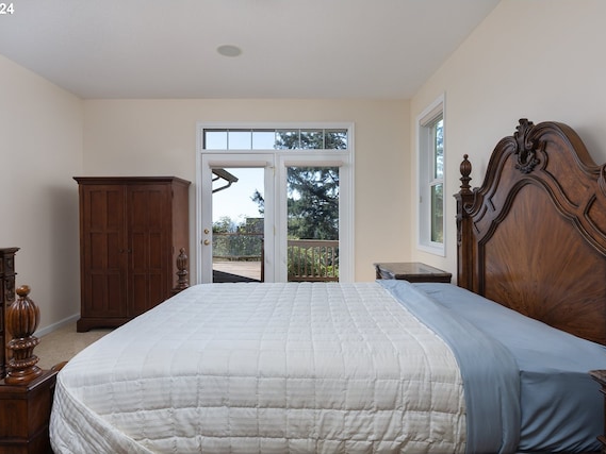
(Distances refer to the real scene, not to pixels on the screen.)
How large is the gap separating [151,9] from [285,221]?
8.33ft

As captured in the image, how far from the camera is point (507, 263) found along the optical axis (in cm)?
207

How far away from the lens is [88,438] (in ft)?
3.76

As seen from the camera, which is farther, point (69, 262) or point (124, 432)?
point (69, 262)

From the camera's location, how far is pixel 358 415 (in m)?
1.15

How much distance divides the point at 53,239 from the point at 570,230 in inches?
177

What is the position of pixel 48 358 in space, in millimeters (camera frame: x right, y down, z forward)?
(-2159, 1120, 3097)

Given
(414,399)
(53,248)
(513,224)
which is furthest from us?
(53,248)

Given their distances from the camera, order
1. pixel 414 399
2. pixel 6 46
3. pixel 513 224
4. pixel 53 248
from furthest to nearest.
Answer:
pixel 53 248
pixel 6 46
pixel 513 224
pixel 414 399

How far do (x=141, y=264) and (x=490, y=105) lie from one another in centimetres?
352

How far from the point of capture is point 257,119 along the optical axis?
428cm

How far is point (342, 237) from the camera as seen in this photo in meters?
4.37

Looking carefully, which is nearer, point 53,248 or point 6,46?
point 6,46

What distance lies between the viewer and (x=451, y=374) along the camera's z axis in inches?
45.8

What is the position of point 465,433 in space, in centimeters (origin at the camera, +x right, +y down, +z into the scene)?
(51, 65, 113)

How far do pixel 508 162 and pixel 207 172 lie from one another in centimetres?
326

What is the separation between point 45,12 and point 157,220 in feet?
6.37

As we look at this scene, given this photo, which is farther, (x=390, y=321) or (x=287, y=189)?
(x=287, y=189)

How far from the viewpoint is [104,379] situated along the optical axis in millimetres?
1194

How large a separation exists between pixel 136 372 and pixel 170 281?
2761 mm

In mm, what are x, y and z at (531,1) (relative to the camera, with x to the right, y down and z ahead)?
(1309, -1291, 2059)

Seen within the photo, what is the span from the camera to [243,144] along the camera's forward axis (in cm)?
435

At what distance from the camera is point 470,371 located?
1154 mm
